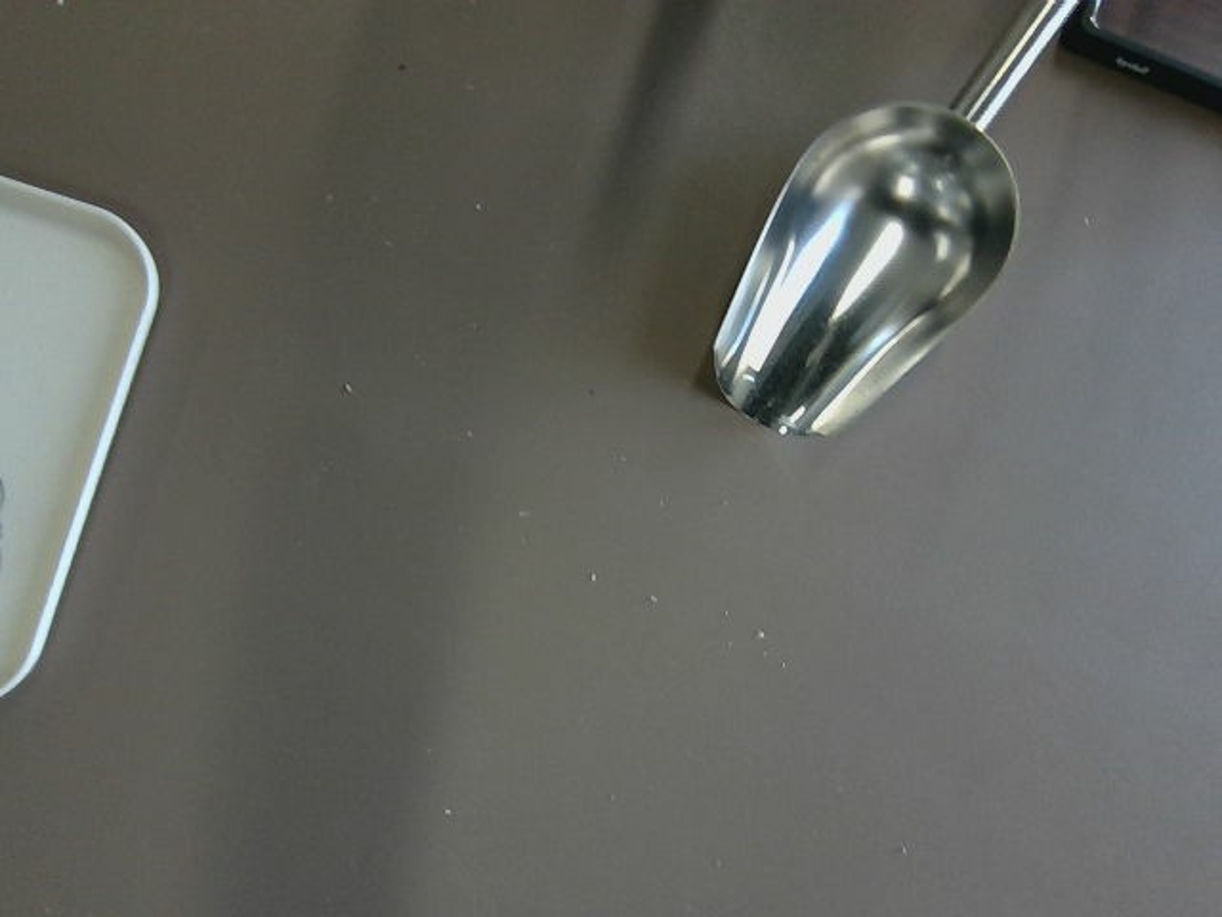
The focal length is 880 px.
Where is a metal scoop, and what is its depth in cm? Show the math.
Location: (892, 224)
Edge pixels: (804, 155), (1005, 256)
Span in the image = sqrt((1005 - 804)**2 + (256 - 155)**2) = 225 px
True span ~ 9.3 cm
Depth = focal length * true span / span in the image = 880 * 9.3 / 225 = 36.4 cm
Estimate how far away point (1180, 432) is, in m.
0.413
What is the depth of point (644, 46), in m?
0.396
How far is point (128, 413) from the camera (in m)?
0.381
